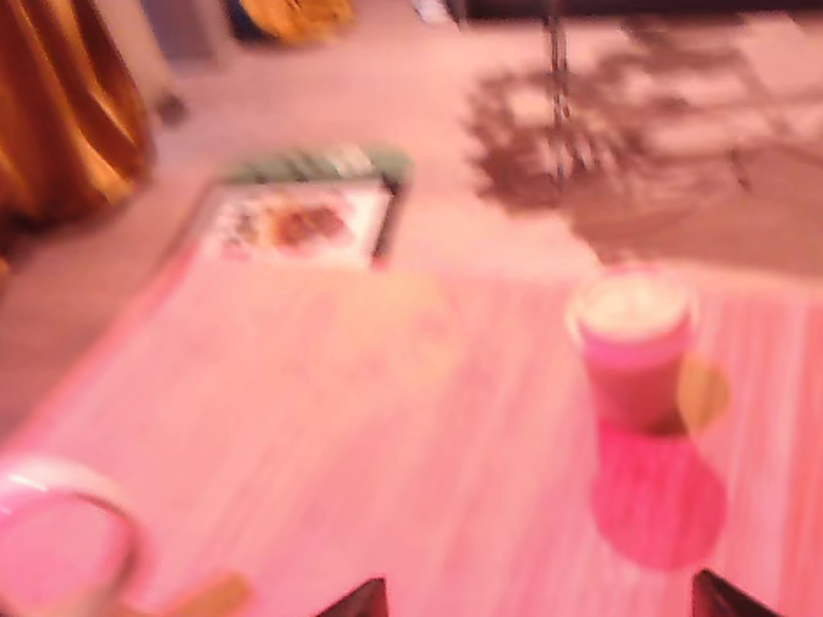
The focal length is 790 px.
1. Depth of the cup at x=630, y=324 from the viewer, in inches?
8.4 in
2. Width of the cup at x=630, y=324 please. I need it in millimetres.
30 mm
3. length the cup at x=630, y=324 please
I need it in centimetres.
4.5 cm
